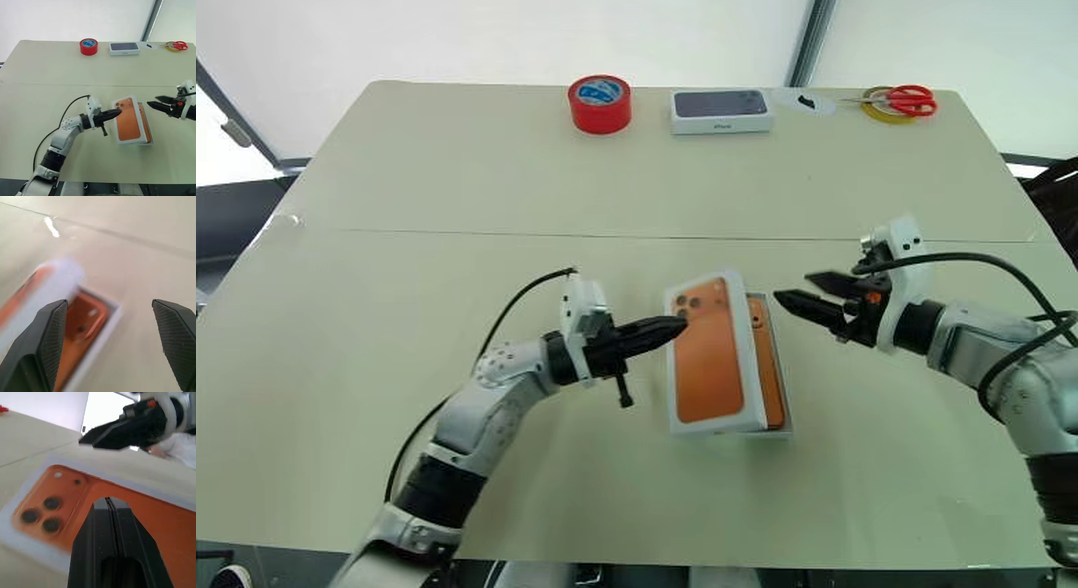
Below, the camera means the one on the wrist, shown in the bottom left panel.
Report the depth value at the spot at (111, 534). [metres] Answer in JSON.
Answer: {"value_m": 0.065}
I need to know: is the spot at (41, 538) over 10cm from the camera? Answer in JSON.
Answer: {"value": true}
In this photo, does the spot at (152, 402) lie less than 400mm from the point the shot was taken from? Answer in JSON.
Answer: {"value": true}
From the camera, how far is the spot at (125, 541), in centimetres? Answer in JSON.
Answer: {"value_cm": 6.3}
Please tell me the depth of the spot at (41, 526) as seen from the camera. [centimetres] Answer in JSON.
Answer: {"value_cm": 15.5}
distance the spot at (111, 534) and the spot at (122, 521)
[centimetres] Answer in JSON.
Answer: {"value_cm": 0.8}
